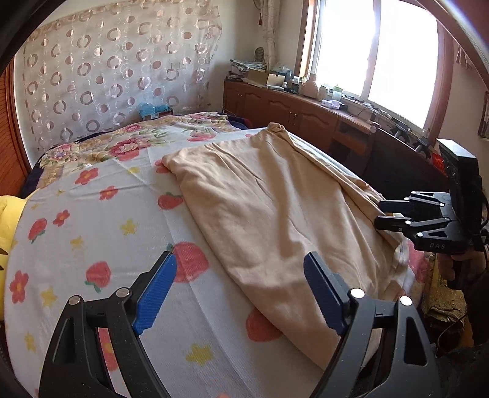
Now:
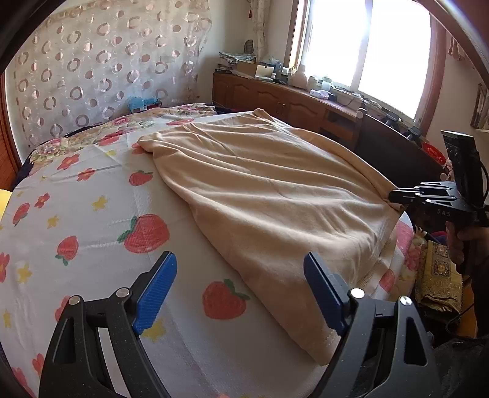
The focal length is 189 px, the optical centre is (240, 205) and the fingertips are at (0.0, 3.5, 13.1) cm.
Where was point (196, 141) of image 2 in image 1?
[220, 162]
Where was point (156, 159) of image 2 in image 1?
[185, 182]
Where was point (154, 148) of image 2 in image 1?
[181, 170]
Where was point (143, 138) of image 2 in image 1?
[168, 157]
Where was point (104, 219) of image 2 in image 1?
[136, 244]
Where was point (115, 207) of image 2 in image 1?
[146, 232]
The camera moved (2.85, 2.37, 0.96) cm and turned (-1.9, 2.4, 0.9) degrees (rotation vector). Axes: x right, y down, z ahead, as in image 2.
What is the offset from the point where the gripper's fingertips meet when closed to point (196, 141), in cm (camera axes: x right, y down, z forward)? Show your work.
In image 1: (220, 162)
Lens distortion: too large to triangulate
Estimated depth ≈ 26.6 cm
Right of the camera ≈ -6.5 cm
Down from the camera ≈ -9.6 cm
Offset = (right, down, depth) - fingertips = (-6.5, -9.6, 26.6) - (0.0, 3.5, 13.1) = (-6.5, -13.1, 13.5) cm
Would the fingertips close on that exact spot? no
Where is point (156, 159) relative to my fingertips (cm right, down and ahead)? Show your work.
In image 1: (185, 182)
Lens distortion: too large to triangulate
Estimated depth ≈ 24.2 cm
Right of the camera ≈ -11.8 cm
Down from the camera ≈ -6.4 cm
Offset = (right, down, depth) - fingertips = (-11.8, -6.4, 24.2) - (0.0, 3.5, 13.1) = (-11.8, -9.9, 11.1) cm
Would the fingertips close on that exact spot? no
